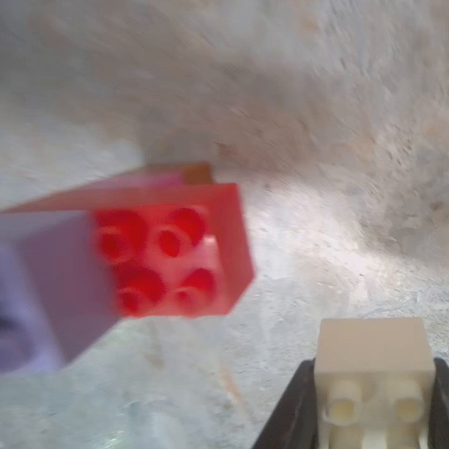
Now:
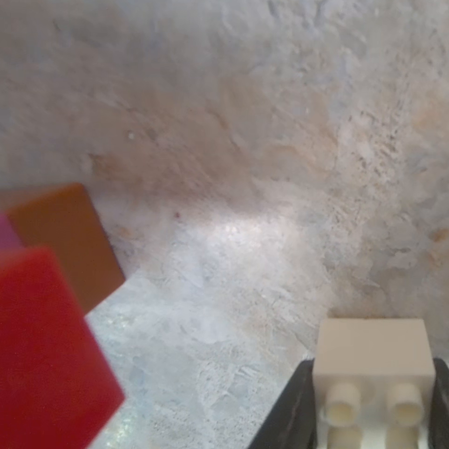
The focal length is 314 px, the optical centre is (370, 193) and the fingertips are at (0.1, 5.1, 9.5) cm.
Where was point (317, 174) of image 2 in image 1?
[361, 162]
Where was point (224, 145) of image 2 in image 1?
[304, 141]
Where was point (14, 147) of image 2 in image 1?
[171, 137]
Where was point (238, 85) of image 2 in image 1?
[317, 105]
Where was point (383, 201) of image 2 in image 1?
[401, 181]
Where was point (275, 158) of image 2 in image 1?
[336, 150]
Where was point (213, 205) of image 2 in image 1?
[291, 180]
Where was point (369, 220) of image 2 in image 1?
[391, 193]
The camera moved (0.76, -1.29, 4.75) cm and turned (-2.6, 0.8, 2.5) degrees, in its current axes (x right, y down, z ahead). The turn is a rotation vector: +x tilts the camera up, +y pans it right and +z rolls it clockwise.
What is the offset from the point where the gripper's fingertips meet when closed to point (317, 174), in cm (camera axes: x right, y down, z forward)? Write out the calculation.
Same point in image 1: (361, 162)
Lens distortion: small
Without the rotation = (361, 162) rotated by (2.6, -0.8, -2.5) degrees = (355, 148)
Shift in x = 355 - 317 = 38 px
Pixels from centre = 355 - 370 = -15 px
Depth = (focal length * move right - pixels from centre * move ahead) / shift = (314 * 0.76 - (-15) * 4.75) / 38 = (238.64 - (-71.25)) / 38 = 309.89 / 38 = 8.2 cm
Right of the camera = (x - centre x) * depth / focal length = (317 - 370) * 8.2 / 314 = -1.4 cm
Down from the camera = (y - centre y) * depth / focal length = (174 - 193) * 8.2 / 314 = -0.5 cm
Offset = (right, down, depth) - fingertips = (-1.4, -0.5, 8.2) - (0.1, 5.1, 9.5) = (-1.5, -5.6, -1.3) cm
If I closed now, would that point be between the fingertips? no
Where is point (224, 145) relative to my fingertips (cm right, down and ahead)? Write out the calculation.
Same point in image 1: (304, 141)
Lens distortion: small
Without the rotation = (304, 141) rotated by (2.6, -0.8, -2.5) degrees = (296, 129)
Shift in x = 296 - 224 = 72 px
Pixels from centre = 296 - 370 = -74 px
Depth = (focal length * move right - pixels from centre * move ahead) / shift = (314 * 0.76 - (-74) * 4.75) / 72 = (238.64 - (-351.5)) / 72 = 590.14 / 72 = 8.2 cm
Right of the camera = (x - centre x) * depth / focal length = (224 - 370) * 8.2 / 314 = -3.8 cm
Down from the camera = (y - centre y) * depth / focal length = (145 - 193) * 8.2 / 314 = -1.3 cm
Offset = (right, down, depth) - fingertips = (-3.8, -1.3, 8.2) - (0.1, 5.1, 9.5) = (-3.9, -6.4, -1.3) cm
If I closed now, would that point be between the fingertips? no
